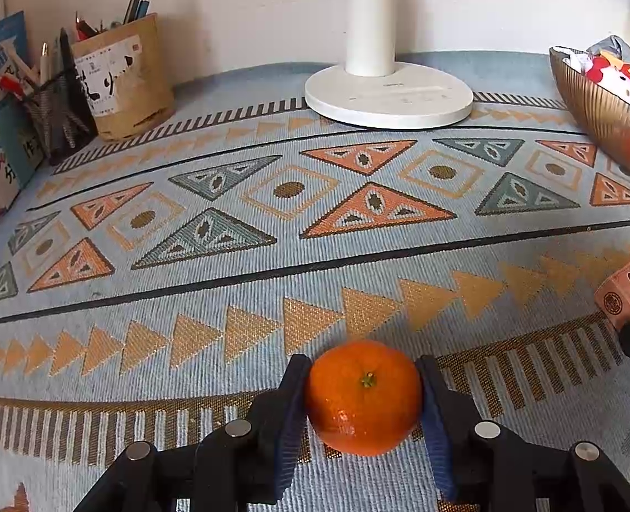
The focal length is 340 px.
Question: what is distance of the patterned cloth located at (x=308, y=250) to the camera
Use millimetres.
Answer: 171 mm.

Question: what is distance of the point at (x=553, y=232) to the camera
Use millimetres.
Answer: 165 mm.

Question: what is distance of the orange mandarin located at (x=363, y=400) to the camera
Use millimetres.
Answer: 88 mm.

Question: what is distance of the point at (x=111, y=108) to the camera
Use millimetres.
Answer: 274 mm.

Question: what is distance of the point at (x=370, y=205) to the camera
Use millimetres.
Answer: 191 mm.

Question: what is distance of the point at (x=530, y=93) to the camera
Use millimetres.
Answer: 319 mm.

